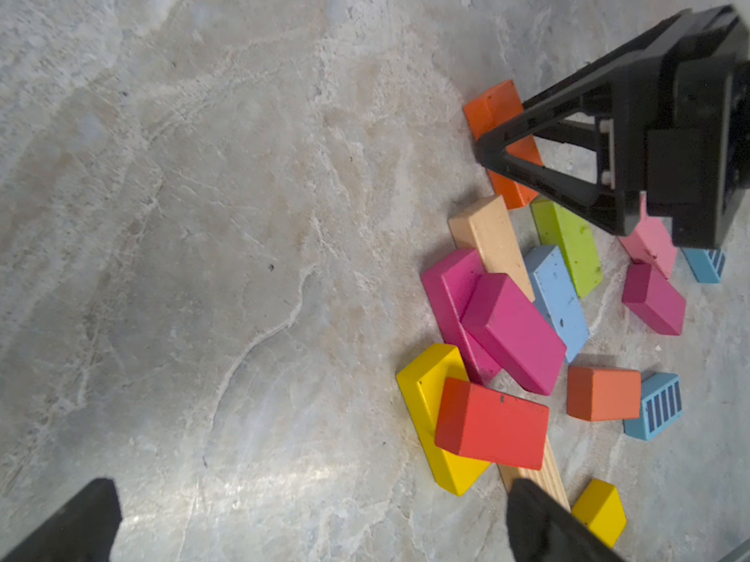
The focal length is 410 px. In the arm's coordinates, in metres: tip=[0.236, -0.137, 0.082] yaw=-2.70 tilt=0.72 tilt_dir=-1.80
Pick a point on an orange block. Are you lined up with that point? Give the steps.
Orange block: at (493, 107)
Going straight down, the gripper lands at: (224, 414)
Offset right in the picture ≈ 0.137 m
Offset up in the picture ≈ 0.133 m
Picture right, in the arm's axes = (cos(yaw), sin(yaw)) = (cos(-2.70), sin(-2.70)) = (-0.904, -0.427)
Picture up, in the arm's axes = (-sin(yaw), cos(yaw)) = (0.427, -0.904)
Move = offset right × picture right + offset up × picture up = 0.137 × (-0.904, -0.427) + 0.133 × (0.427, -0.904) = (-0.067, -0.179) m
Goal = tip + move = (0.236, -0.137) + (-0.067, -0.179) = (0.169, -0.316) m
Distance to move = √((-0.067)² + (-0.179)²) = 0.191 m
Lined up (within 0.02 m)? 0.191 ≥ 0.02, so no
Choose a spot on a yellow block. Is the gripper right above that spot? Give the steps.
Yellow block: at (436, 367)
Going straight down, the gripper lands at: (224, 414)
Offset right in the picture ≈ 0.095 m
Offset up in the picture ≈ 0.011 m
Picture right, in the arm's axes = (cos(yaw), sin(yaw)) = (cos(-2.70), sin(-2.70)) = (-0.904, -0.427)
Picture up, in the arm's axes = (-sin(yaw), cos(yaw)) = (0.427, -0.904)
Move = offset right × picture right + offset up × picture up = 0.095 × (-0.904, -0.427) + 0.011 × (0.427, -0.904) = (-0.081, -0.051) m
Goal = tip + move = (0.236, -0.137) + (-0.081, -0.051) = (0.155, -0.188) m
Distance to move = √((-0.081)² + (-0.051)²) = 0.096 m
Lined up (within 0.02 m)? 0.096 ≥ 0.02, so no
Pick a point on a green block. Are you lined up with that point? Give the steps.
Green block: at (563, 231)
Going straight down, the gripper lands at: (224, 414)
Offset right in the picture ≈ 0.200 m
Offset up in the picture ≈ 0.077 m
Picture right, in the arm's axes = (cos(yaw), sin(yaw)) = (cos(-2.70), sin(-2.70)) = (-0.904, -0.427)
Picture up, in the arm's axes = (-sin(yaw), cos(yaw)) = (0.427, -0.904)
Move = offset right × picture right + offset up × picture up = 0.200 × (-0.904, -0.427) + 0.077 × (0.427, -0.904) = (-0.148, -0.155) m
Goal = tip + move = (0.236, -0.137) + (-0.148, -0.155) = (0.088, -0.292) m
Distance to move = √((-0.148)² + (-0.155)²) = 0.214 m
Lined up (within 0.02 m)? 0.214 ≥ 0.02, so no
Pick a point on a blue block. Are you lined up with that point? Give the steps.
Blue block: at (555, 295)
Going straight down, the gripper lands at: (224, 414)
Offset right in the picture ≈ 0.189 m
Offset up in the picture ≈ 0.041 m
Picture right, in the arm's axes = (cos(yaw), sin(yaw)) = (cos(-2.70), sin(-2.70)) = (-0.904, -0.427)
Picture up, in the arm's axes = (-sin(yaw), cos(yaw)) = (0.427, -0.904)
Move = offset right × picture right + offset up × picture up = 0.189 × (-0.904, -0.427) + 0.041 × (0.427, -0.904) = (-0.153, -0.118) m
Goal = tip + move = (0.236, -0.137) + (-0.153, -0.118) = (0.083, -0.255) m
Distance to move = √((-0.153)² + (-0.118)²) = 0.193 m
Lined up (within 0.02 m)? 0.193 ≥ 0.02, so no
